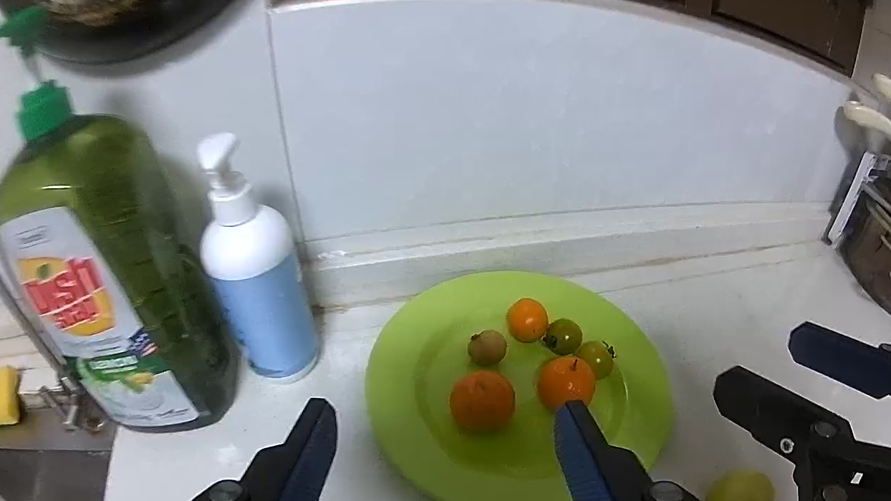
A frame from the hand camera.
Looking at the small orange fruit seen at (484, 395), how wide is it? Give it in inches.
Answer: 1.6 inches.
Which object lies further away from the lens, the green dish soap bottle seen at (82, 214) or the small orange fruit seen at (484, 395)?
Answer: The small orange fruit.
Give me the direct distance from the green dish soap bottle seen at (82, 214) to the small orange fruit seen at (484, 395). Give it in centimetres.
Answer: 25.0 centimetres.
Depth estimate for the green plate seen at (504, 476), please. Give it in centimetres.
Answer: 25.8 centimetres.
